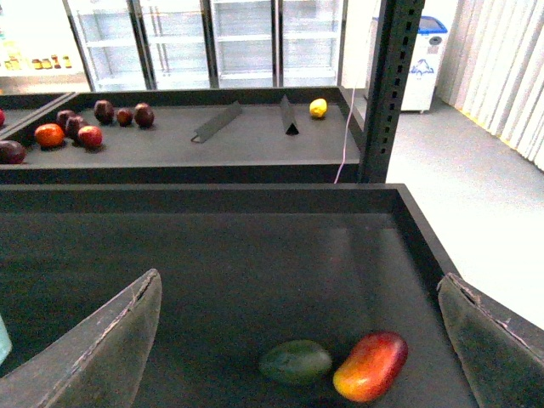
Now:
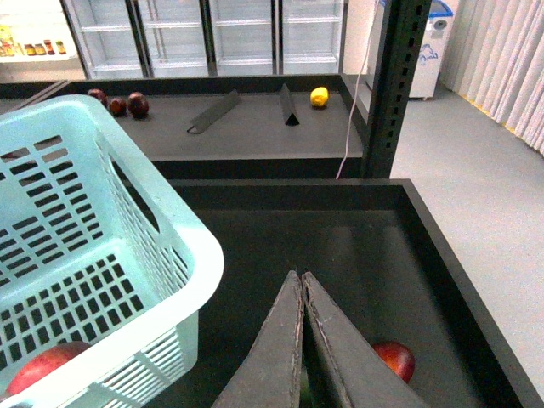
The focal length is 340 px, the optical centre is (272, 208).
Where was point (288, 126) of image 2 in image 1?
[288, 135]
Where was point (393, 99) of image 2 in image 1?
[387, 108]
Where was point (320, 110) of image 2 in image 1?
[319, 120]
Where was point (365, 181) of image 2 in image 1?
[361, 185]
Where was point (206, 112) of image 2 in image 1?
[209, 122]
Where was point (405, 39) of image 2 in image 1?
[397, 52]
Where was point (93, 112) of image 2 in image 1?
moved
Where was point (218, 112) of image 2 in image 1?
[221, 122]
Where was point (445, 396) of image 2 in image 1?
[437, 382]
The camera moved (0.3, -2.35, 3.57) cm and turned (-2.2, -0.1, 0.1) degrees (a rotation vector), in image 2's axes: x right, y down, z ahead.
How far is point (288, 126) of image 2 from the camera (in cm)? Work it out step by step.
Same point in image 1: (288, 135)
Lens distortion: small
Corrected for the turn = (288, 135) rotated by (2.2, 0.1, -0.1) degrees = (289, 121)
Shift in y = 121 - 126 = -5 px, too small to triangulate
Estimated depth: about 114.6 cm
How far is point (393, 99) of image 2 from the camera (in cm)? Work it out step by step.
Same point in image 1: (387, 108)
Lens distortion: small
Corrected for the turn = (387, 108) rotated by (2.2, 0.1, -0.1) degrees = (389, 93)
Shift in y = 93 - 99 = -6 px, too small to triangulate
Estimated depth: about 67.6 cm
